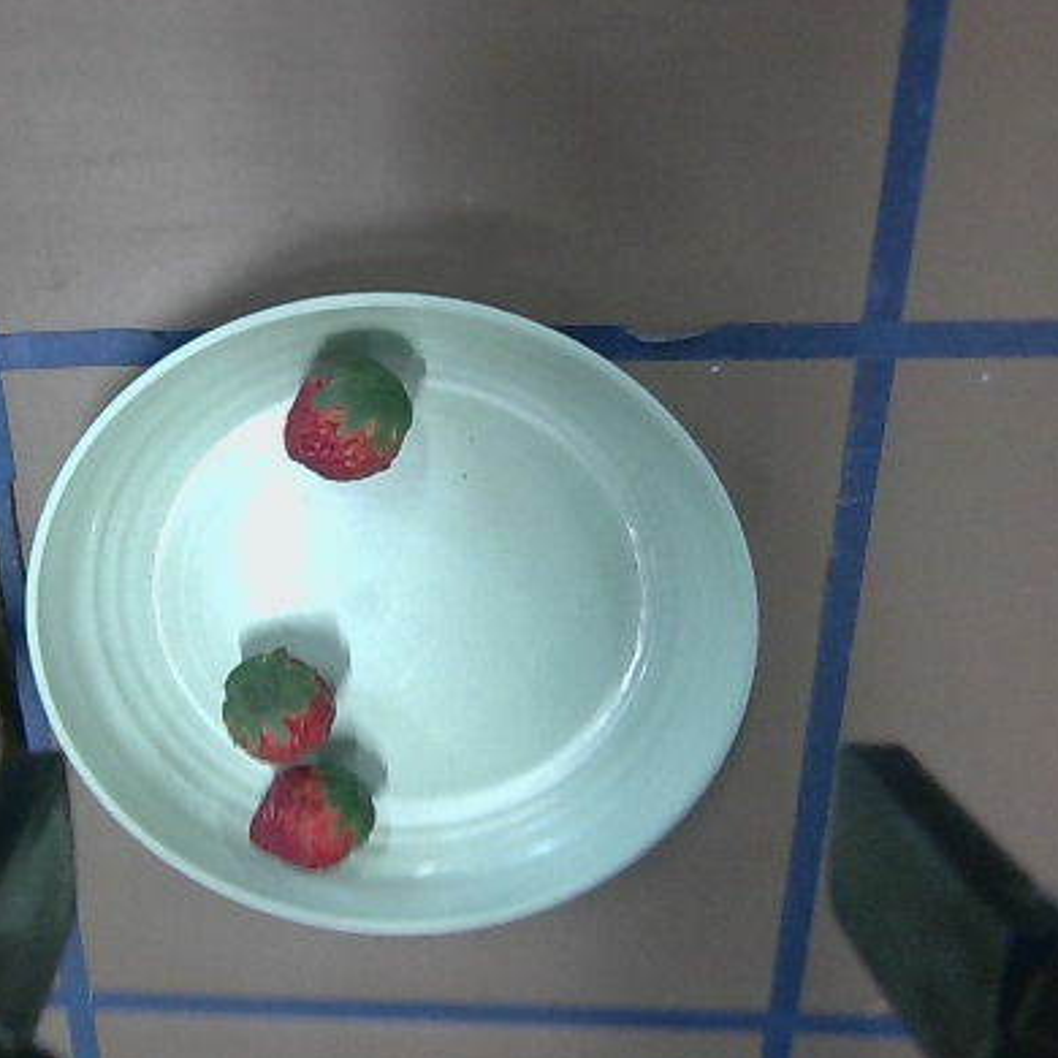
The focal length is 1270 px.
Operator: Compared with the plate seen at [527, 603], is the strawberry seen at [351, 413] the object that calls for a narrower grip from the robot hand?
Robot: yes
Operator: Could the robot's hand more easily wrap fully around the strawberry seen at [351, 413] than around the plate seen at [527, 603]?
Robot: yes
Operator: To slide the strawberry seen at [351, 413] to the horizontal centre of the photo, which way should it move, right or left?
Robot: right
